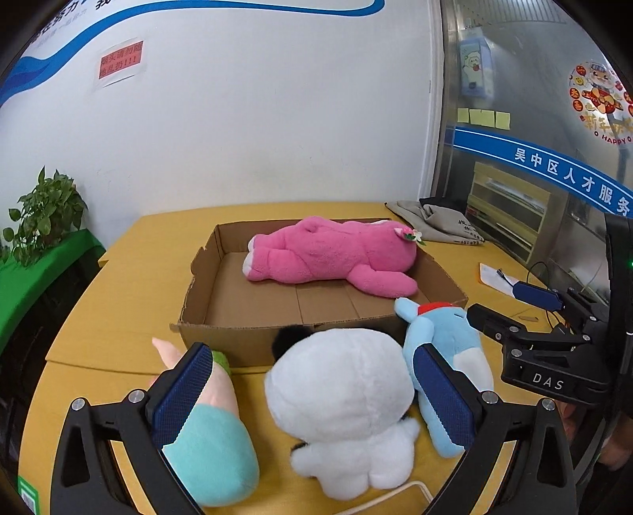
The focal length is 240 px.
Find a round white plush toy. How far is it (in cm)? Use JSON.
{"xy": [339, 390], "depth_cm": 18.9}
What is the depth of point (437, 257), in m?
0.635
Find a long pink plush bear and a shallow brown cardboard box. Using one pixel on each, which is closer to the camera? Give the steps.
Long pink plush bear: at (374, 254), depth ≈ 46.6 cm
Shallow brown cardboard box: at (236, 315), depth ≈ 40.2 cm
Depths: 40.2 < 46.6
Answer: shallow brown cardboard box
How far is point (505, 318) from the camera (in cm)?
12.7
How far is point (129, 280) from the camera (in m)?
0.477
